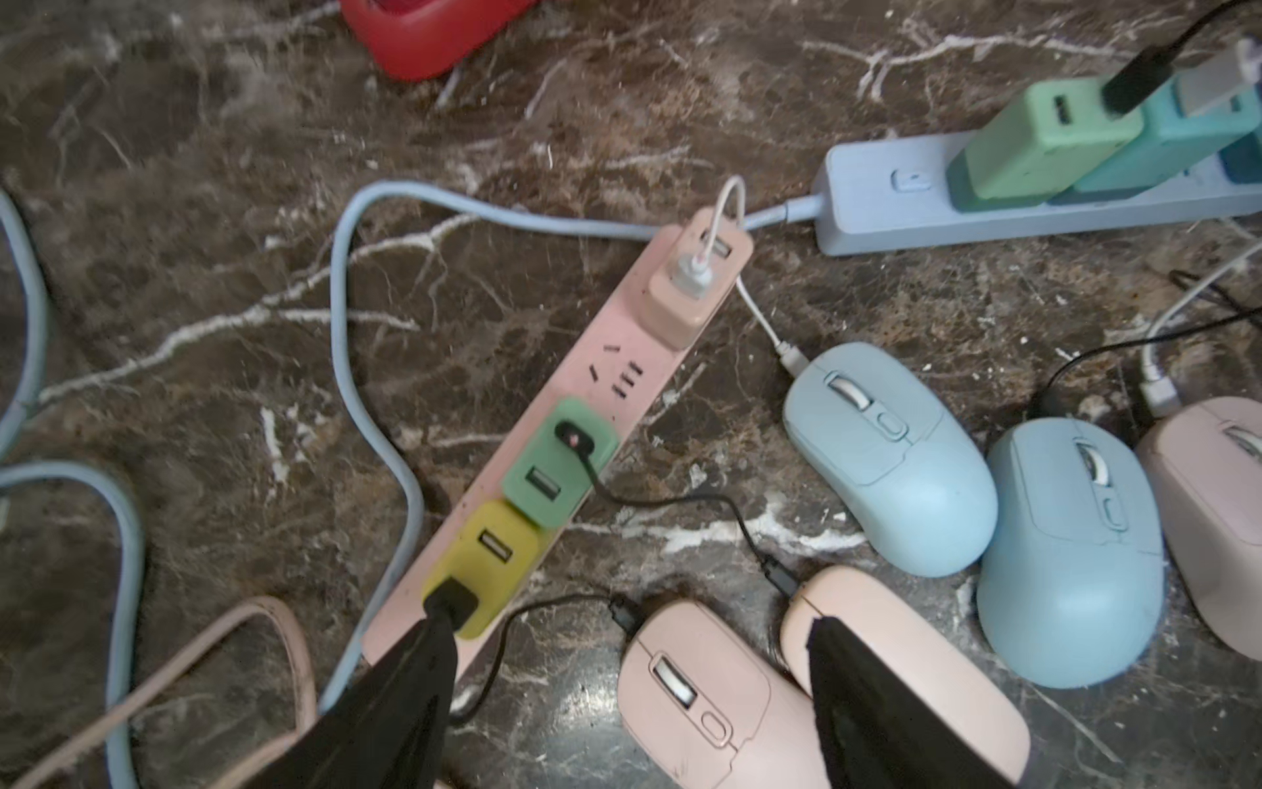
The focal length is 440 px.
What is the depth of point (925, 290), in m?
0.232
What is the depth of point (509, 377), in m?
0.233
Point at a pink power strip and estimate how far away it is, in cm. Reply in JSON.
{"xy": [615, 349], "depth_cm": 20.4}
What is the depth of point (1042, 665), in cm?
18.6
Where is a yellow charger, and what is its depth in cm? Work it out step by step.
Position in the image: (488, 560)
Endpoints: (451, 546), (516, 591)
Apparent size = sqrt((516 - 451)^2 + (591 - 546)^2) = 79 px
True size: about 2.6 cm
Depth = focal length * true size / apparent size = 440 * 2.6 / 79 = 14.5 cm
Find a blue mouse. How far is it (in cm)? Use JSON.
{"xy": [869, 425], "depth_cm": 19.1}
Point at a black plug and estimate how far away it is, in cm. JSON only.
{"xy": [572, 434], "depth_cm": 14.8}
